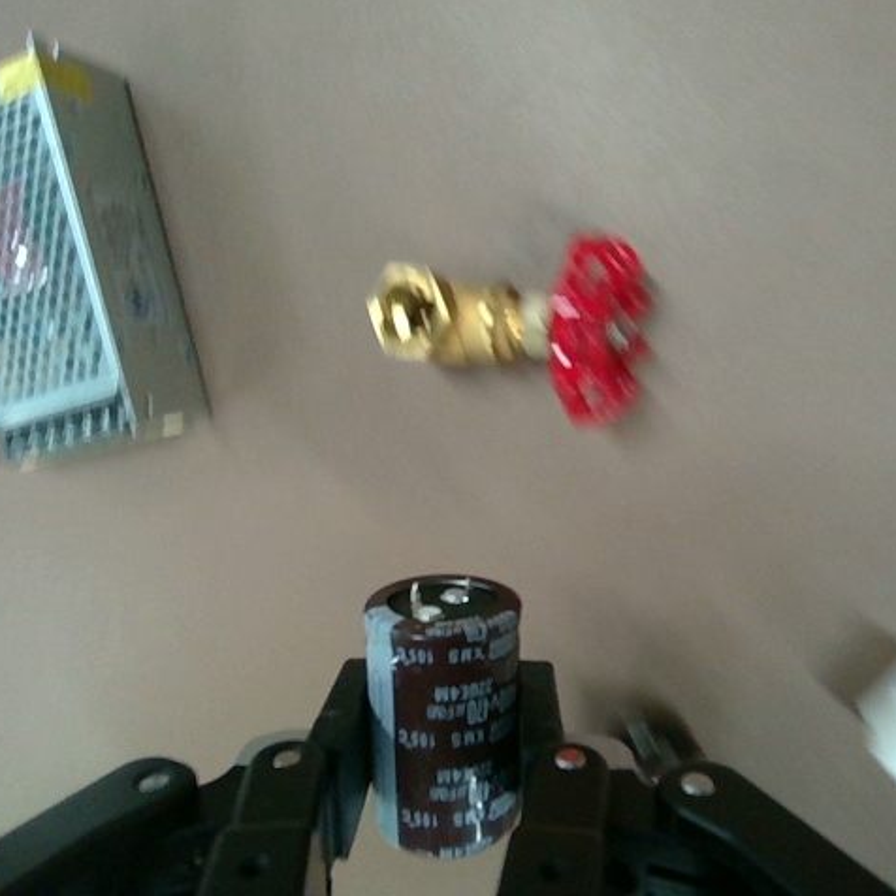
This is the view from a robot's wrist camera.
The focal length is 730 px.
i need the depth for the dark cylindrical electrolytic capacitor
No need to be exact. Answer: 13cm
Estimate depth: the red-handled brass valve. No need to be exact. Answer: 21cm
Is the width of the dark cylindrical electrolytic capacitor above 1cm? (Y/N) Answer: Y
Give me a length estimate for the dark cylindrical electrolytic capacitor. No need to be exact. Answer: 5cm
